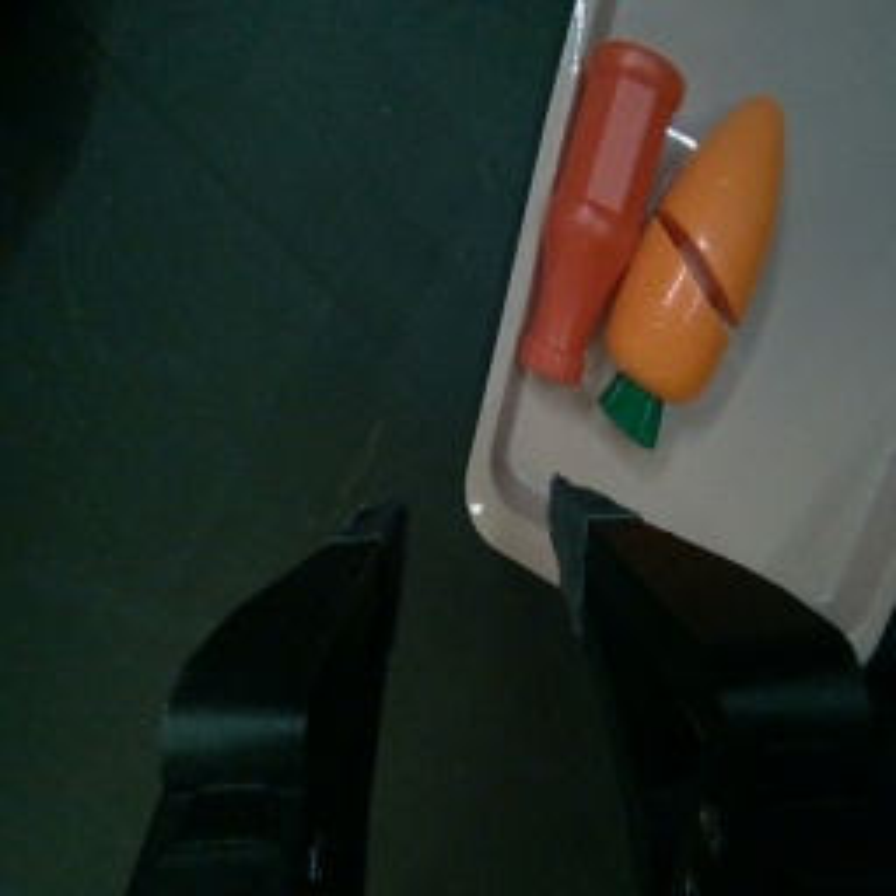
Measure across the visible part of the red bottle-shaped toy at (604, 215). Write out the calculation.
Real size: about 2.9 cm
Opposite edges: (550, 199), (641, 226)
Size in pixels = sqrt((641 - 550)^2 + (226 - 199)^2) = 95 px
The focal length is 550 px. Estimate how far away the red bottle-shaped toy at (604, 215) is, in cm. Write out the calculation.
Distance from the camera = focal length * real size / size in pixels = 550 * 2.9 / 95 = 16.8 cm
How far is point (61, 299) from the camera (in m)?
0.218
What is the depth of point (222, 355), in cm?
21.2
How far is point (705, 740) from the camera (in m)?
0.074
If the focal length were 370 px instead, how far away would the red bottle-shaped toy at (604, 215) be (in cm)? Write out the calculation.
Distance from the camera = focal length * real size / size in pixels = 370 * 2.9 / 95 = 11.3 cm
